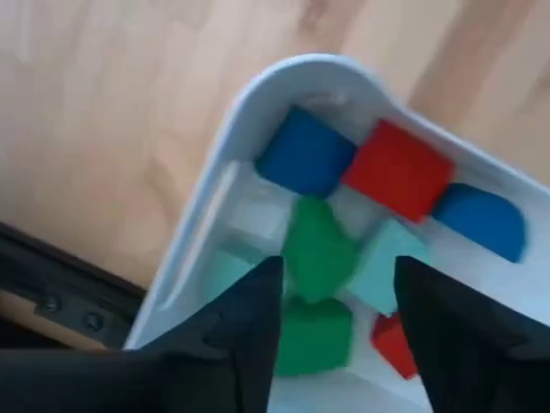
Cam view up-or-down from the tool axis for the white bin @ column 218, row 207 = up
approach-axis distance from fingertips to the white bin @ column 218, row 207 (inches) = 1.0
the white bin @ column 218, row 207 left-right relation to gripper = left
